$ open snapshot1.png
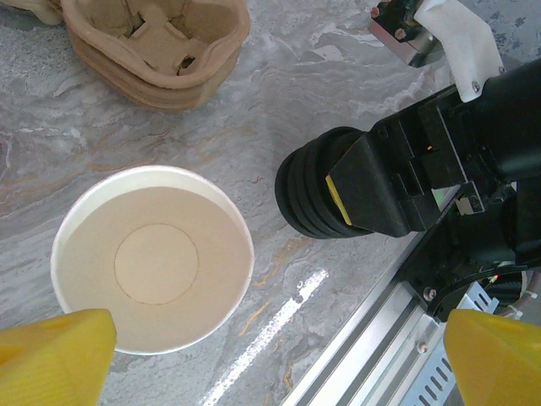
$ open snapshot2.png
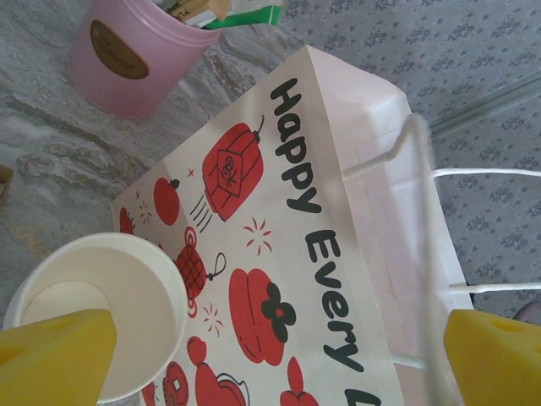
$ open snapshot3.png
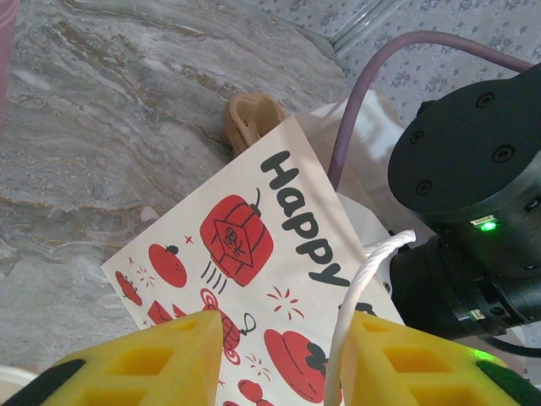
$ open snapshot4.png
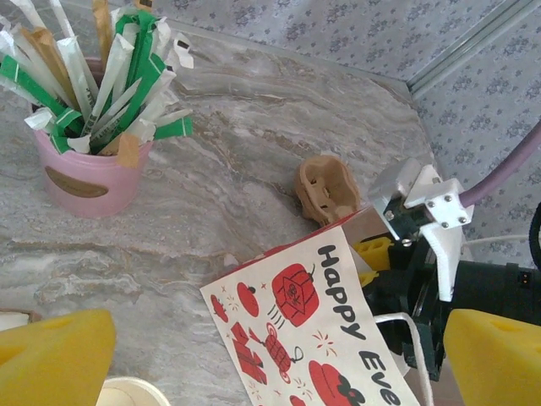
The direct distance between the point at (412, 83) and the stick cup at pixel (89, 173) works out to 88.9 cm.
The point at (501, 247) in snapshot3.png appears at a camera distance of 12.4 cm.
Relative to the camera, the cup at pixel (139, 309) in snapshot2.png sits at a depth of 22.2 cm.
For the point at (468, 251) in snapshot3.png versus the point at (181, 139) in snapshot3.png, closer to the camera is the point at (468, 251) in snapshot3.png.
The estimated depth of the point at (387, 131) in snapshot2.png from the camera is 23.7 cm.
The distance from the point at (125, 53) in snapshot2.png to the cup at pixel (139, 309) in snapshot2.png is 21.7 cm.
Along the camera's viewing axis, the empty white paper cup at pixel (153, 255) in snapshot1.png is 25.4 cm out.
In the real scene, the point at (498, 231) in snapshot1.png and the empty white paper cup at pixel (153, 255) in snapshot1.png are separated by 29.8 cm, point to point.
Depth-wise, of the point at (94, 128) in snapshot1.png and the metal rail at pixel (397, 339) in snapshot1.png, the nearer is the point at (94, 128) in snapshot1.png.
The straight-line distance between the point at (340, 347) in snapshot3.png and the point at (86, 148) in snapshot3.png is 35.1 cm.
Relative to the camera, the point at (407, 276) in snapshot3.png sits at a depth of 18.9 cm.
